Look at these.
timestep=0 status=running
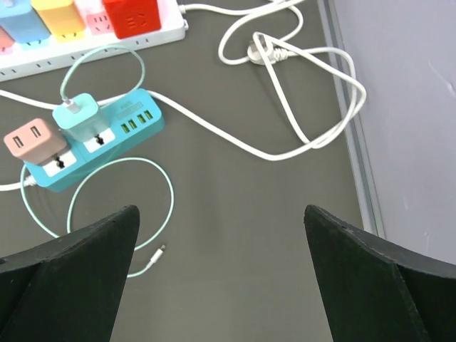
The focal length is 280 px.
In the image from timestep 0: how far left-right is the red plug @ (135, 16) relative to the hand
Left 10.5 cm.
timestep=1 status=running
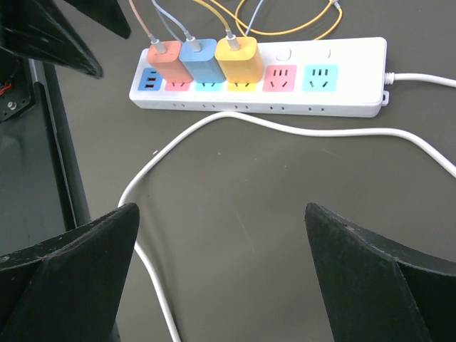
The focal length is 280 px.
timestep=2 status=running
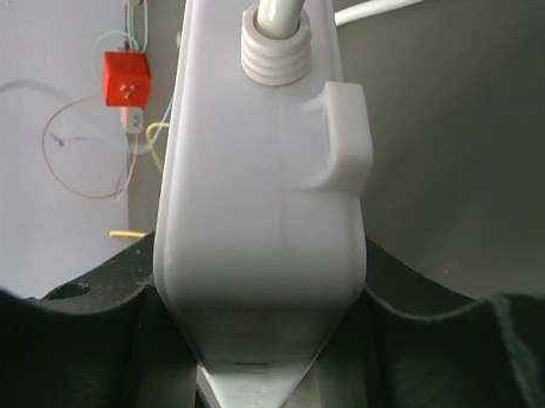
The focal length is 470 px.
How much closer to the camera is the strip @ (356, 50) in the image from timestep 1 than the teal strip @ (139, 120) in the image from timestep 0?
4.9 cm.
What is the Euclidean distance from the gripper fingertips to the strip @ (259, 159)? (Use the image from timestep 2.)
7.5 cm.
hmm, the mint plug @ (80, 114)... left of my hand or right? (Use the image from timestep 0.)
Left.
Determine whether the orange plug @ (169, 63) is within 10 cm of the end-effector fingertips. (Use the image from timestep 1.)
No.
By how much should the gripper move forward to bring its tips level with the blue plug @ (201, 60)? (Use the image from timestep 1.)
19.7 cm.
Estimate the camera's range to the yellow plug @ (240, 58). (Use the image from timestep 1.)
27.6 cm.
